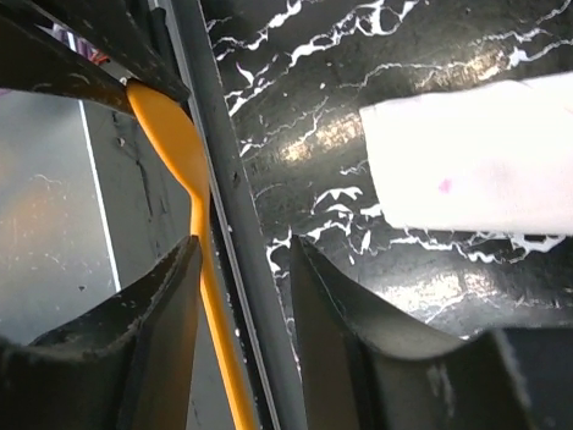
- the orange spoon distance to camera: 14 cm
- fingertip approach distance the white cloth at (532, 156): 8 cm
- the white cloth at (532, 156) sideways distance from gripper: Right by 14 cm
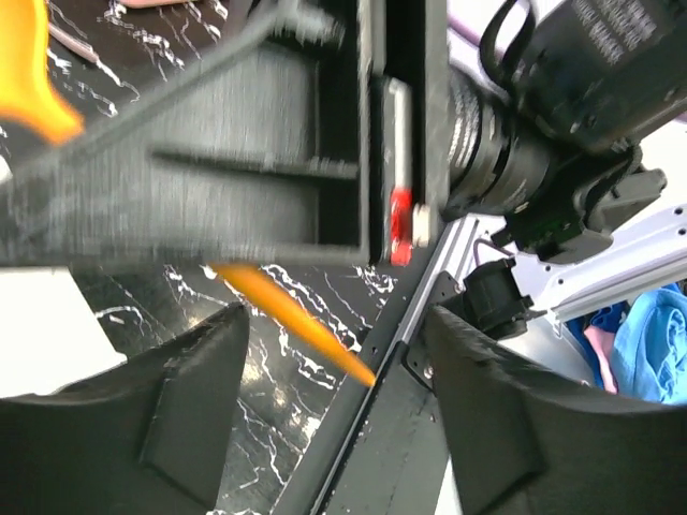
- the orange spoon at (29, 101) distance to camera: 8 cm
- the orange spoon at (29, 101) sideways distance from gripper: Left by 6 cm
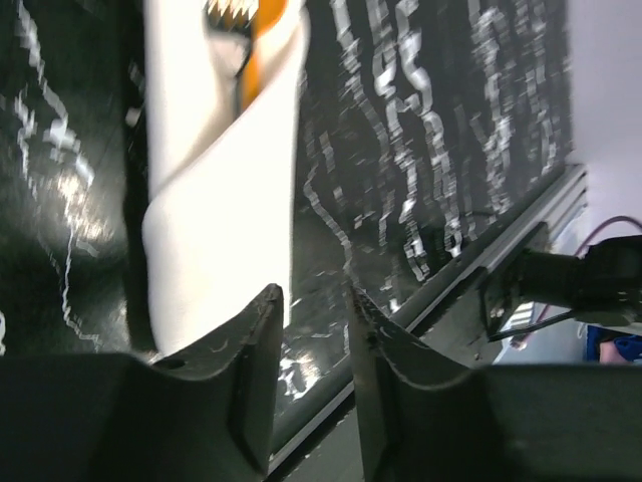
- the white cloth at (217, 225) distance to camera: 18 cm
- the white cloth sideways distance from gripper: Left by 5 cm
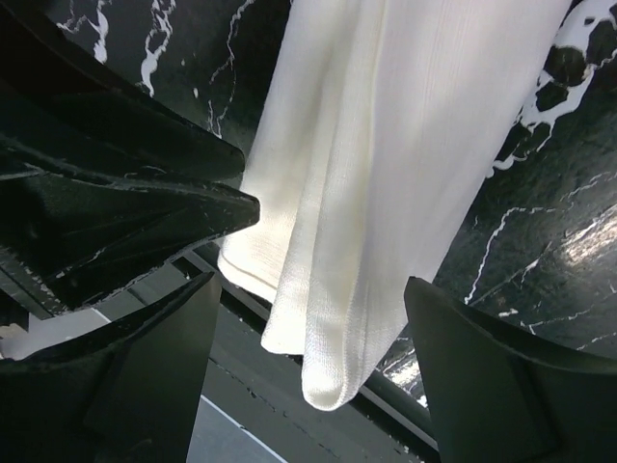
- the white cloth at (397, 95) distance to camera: 12 cm
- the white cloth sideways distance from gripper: Right by 3 cm
